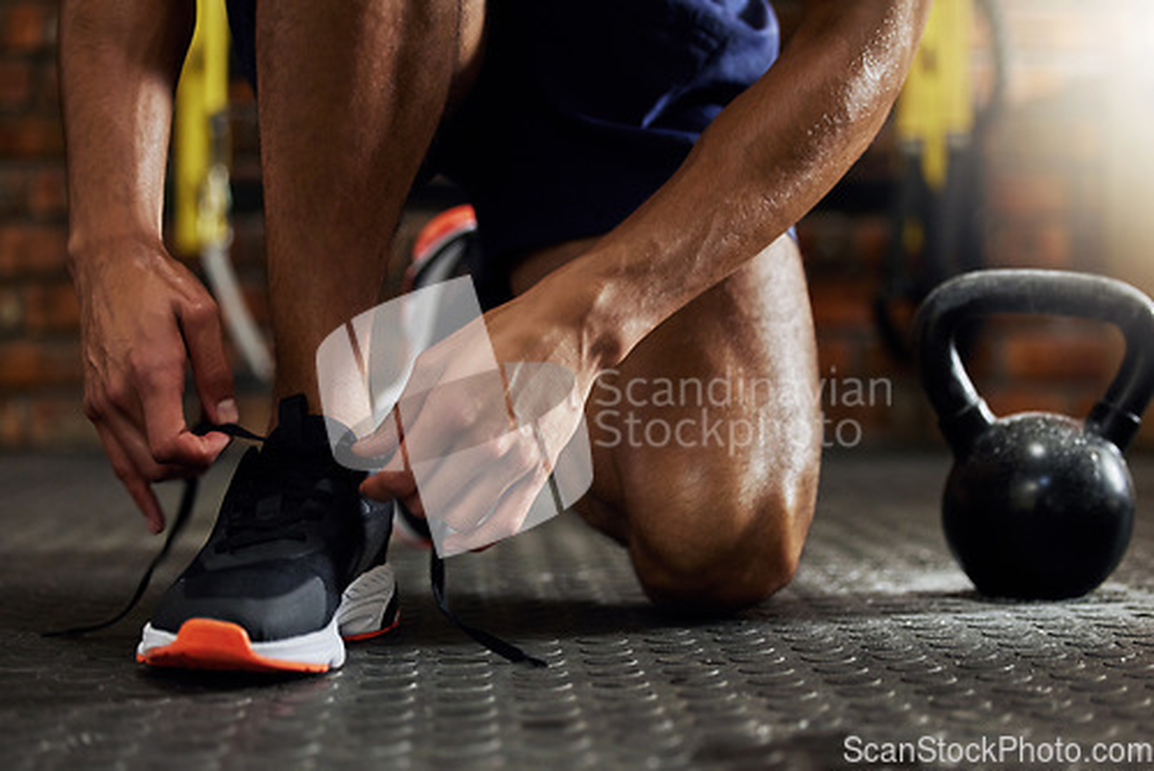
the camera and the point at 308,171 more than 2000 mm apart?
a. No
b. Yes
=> a
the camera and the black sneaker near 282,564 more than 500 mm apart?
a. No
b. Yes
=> b
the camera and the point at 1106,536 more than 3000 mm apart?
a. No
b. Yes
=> a
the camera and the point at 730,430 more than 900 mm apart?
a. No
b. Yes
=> b
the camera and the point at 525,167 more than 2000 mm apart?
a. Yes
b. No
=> b
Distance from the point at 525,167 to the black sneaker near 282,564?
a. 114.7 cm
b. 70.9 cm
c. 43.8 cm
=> c
